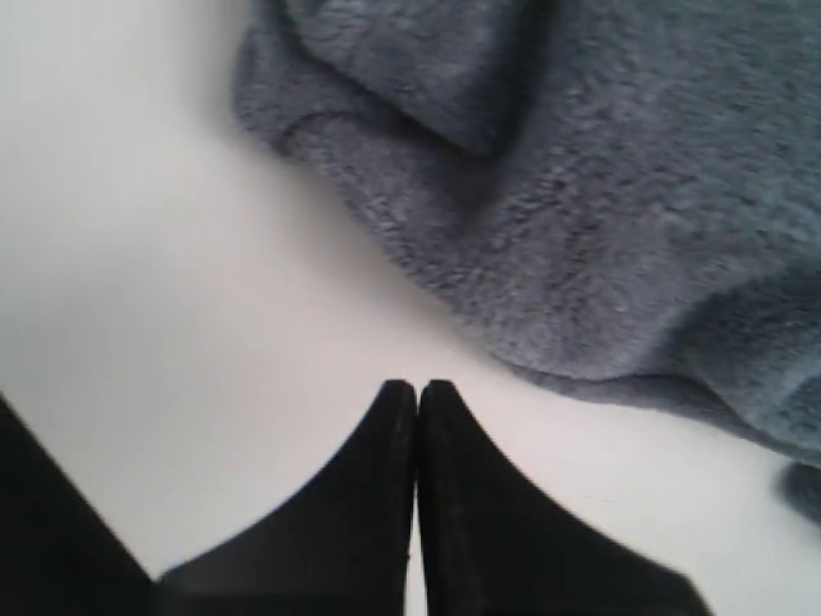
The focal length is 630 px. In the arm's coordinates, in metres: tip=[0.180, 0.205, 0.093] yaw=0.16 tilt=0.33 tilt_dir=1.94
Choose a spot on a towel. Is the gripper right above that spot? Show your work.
Towel: at (592, 172)
Where the gripper would land: (429, 369)
Error right in the image ≈ 0.036 m
Error up in the image ≈ 0.058 m
Image right, in the arm's axes = (cos(yaw), sin(yaw)) = (cos(0.16), sin(0.16)) = (0.987, 0.159)
Image up, in the arm's axes = (-sin(yaw), cos(yaw)) = (-0.159, 0.987)
Move = error right * image right + error up * image up = 0.036 * (0.987, 0.159) + 0.058 * (-0.159, 0.987) = (0.026, 0.063) m
Goal = tip + move = (0.180, 0.205) + (0.026, 0.063) = (0.206, 0.268) m
Length of the move = sqrt(0.026^2 + 0.063^2) = 0.068 m
Lined up (within 0.02 m)? 0.068 >= 0.02, so no
